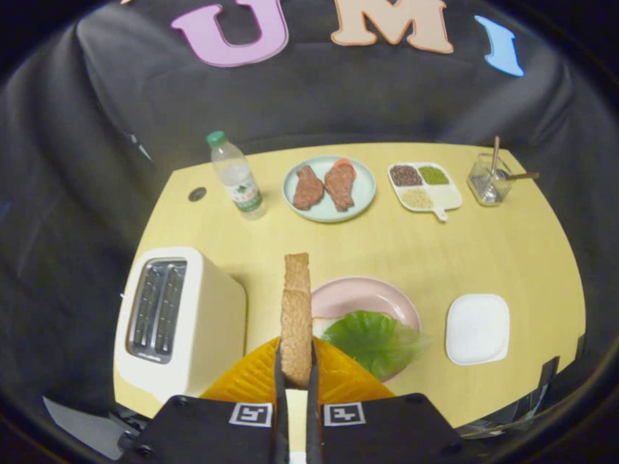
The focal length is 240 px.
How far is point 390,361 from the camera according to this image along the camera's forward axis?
0.290 meters

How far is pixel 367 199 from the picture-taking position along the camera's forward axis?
19.60 inches

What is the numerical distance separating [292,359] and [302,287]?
0.156 feet

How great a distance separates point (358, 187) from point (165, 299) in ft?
1.509

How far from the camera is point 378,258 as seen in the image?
1.408 ft

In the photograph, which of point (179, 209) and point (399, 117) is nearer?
point (179, 209)

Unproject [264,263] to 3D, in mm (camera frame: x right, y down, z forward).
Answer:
(-87, 69, 450)

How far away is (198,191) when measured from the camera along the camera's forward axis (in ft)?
2.039

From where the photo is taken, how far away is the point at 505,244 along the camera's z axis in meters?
0.401

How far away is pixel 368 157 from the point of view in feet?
2.038

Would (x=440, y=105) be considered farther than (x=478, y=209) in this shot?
Yes

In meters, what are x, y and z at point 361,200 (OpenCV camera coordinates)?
(0.112, -0.079, 0.506)

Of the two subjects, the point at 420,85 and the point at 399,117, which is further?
the point at 399,117

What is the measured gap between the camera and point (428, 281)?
1.262ft

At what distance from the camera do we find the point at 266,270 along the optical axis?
440 mm

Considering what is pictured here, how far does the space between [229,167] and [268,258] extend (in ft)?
0.684

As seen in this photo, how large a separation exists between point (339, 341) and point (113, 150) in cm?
88.6

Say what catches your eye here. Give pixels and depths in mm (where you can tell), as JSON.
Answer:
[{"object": "leafy greens", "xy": [377, 340], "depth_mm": 312}, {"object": "cream toaster", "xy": [177, 324], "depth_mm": 214}, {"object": "water bottle", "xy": [237, 176]}, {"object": "white square tray", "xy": [477, 329], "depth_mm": 305}, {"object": "pink plate", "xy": [365, 294], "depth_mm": 375}, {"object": "yellow table", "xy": [412, 250], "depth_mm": 429}]
